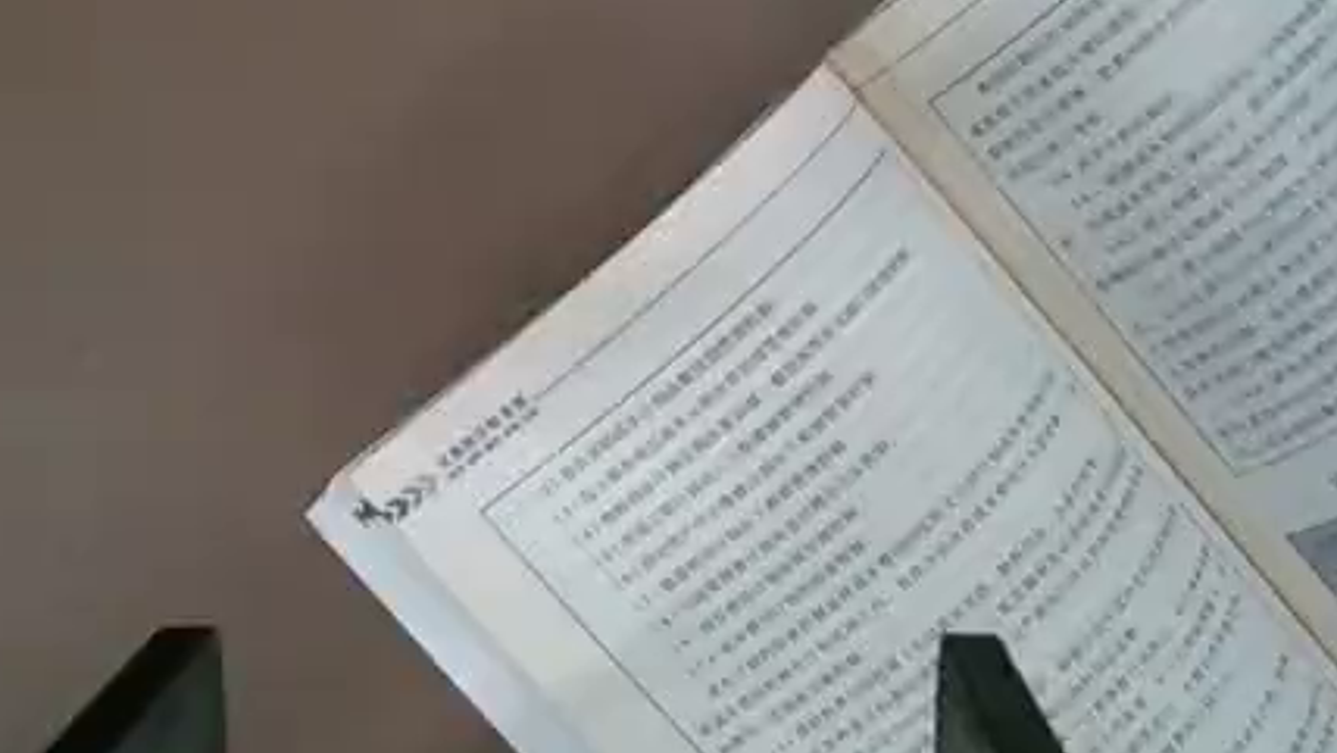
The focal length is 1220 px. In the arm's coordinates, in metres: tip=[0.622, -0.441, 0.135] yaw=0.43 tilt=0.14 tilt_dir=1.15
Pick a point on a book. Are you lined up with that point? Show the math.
Book: at (1157, 320)
Going straight down, the gripper lands at: (569, 481)
Offset right in the picture ~ 0.135 m
Offset up in the picture ~ 0.032 m
Picture right, in the arm's axes = (cos(yaw), sin(yaw)) = (cos(0.43), sin(0.43)) = (0.909, 0.417)
Picture up, in the arm's axes = (-sin(yaw), cos(yaw)) = (-0.417, 0.909)
Move = offset right * picture right + offset up * picture up = 0.135 * (0.909, 0.417) + 0.032 * (-0.417, 0.909) = (0.109, 0.085) m
Target = tip + move = (0.622, -0.441) + (0.109, 0.085) = (0.731, -0.356) m
Distance to move = sqrt(0.109**2 + 0.085**2) = 0.138 m
Lined up (within 0.02 m)? 0.138 >= 0.02, so no
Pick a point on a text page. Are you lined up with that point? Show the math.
Text page: at (795, 445)
Going straight down, the gripper lands at: (569, 481)
Offset right in the picture ~ 0.048 m
Offset up in the picture ~ 0.008 m
Picture right, in the arm's axes = (cos(yaw), sin(yaw)) = (cos(0.43), sin(0.43)) = (0.909, 0.417)
Picture up, in the arm's axes = (-sin(yaw), cos(yaw)) = (-0.417, 0.909)
Move = offset right * picture right + offset up * picture up = 0.048 * (0.909, 0.417) + 0.008 * (-0.417, 0.909) = (0.040, 0.027) m
Target = tip + move = (0.622, -0.441) + (0.040, 0.027) = (0.662, -0.414) m
Distance to move = sqrt(0.040**2 + 0.027**2) = 0.048 m
Lined up (within 0.02 m)? 0.048 >= 0.02, so no
